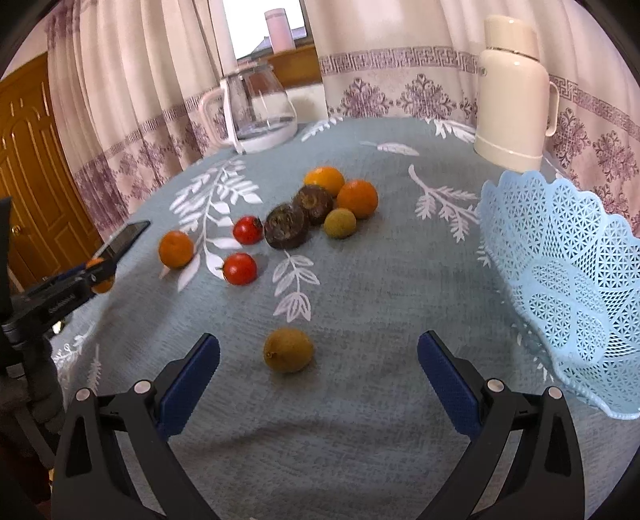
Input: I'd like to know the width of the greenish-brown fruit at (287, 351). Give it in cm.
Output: 2.9 centimeters, roughly.
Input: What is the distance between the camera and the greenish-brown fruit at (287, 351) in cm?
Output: Roughly 12.7 centimeters.
